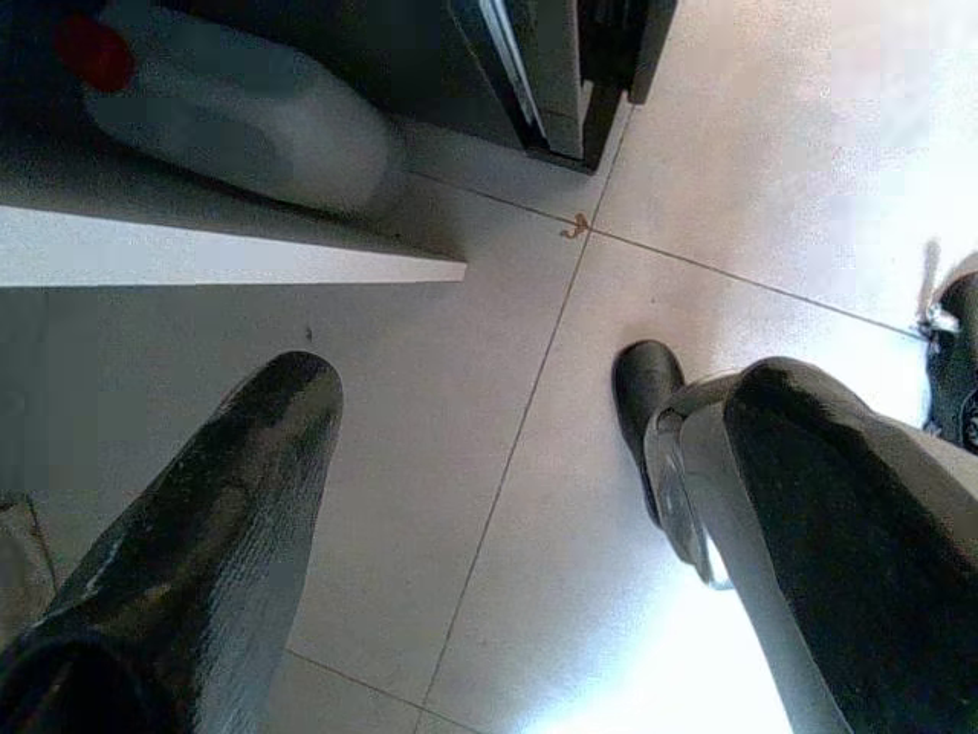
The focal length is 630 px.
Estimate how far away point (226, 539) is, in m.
0.060
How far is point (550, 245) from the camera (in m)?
0.626
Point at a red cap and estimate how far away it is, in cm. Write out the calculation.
Pixel: (97, 54)
Edges: (74, 72), (115, 31)
Size in the image = sqrt((115 - 74)**2 + (72 - 31)**2) = 58 px
Real size ~ 3.9 cm
Distance = focal length * real size / size in the image = 630 * 3.9 / 58 = 42.4 cm
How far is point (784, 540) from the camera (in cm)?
8.6
